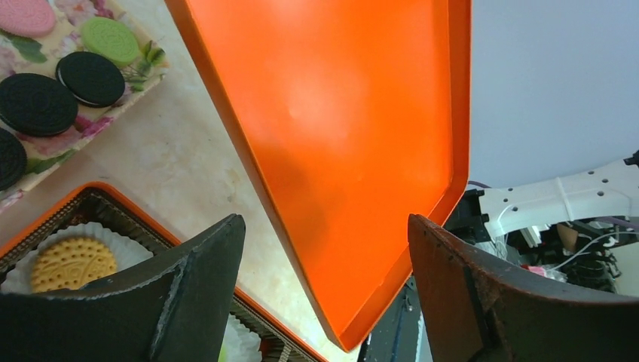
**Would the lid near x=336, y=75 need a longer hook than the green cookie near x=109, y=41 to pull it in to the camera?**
no

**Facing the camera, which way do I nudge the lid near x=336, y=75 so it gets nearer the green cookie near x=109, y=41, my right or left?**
right

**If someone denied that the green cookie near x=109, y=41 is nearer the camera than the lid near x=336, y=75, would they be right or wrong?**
right

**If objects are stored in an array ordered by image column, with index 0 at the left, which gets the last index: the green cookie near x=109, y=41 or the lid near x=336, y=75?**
the lid

